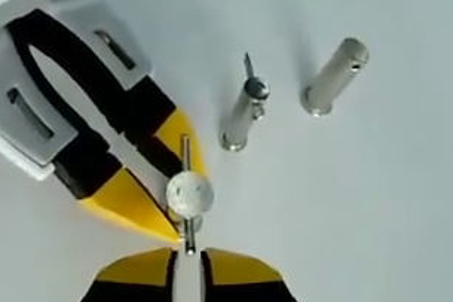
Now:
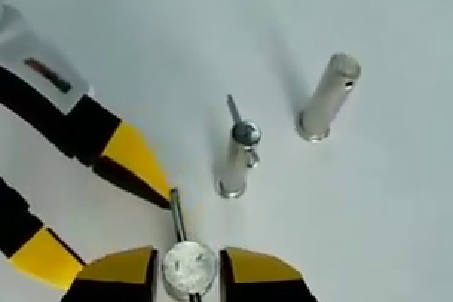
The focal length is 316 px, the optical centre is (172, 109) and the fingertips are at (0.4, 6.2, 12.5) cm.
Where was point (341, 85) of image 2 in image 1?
[349, 67]
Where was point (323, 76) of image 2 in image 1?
[333, 56]
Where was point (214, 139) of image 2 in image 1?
[223, 95]
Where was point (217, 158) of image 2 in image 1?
[224, 113]
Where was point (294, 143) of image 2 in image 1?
[297, 112]
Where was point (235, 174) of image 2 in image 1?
[239, 126]
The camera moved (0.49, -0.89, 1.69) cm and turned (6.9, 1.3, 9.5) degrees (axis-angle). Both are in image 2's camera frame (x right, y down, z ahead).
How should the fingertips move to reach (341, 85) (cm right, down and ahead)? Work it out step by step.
Match in image 1: (349, 67)
Lens distortion: too large to triangulate
Depth by eye: about 15.3 cm
Right of the camera: about 9.2 cm
Down from the camera: about -1.3 cm
From the fingertips = (right, down, depth) - fingertips = (9.2, -1.3, 15.3) - (0.4, 6.2, 12.5) = (8.8, -7.5, 2.8) cm
Between the fingers? no
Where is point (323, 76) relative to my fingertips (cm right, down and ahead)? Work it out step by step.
Match in image 1: (333, 56)
Lens distortion: too large to triangulate
Depth by eye: about 16.5 cm
Right of the camera: about 8.6 cm
Down from the camera: about -1.9 cm
From the fingertips = (right, down, depth) - fingertips = (8.6, -1.9, 16.5) - (0.4, 6.2, 12.5) = (8.2, -8.1, 4.0) cm
Between the fingers? no
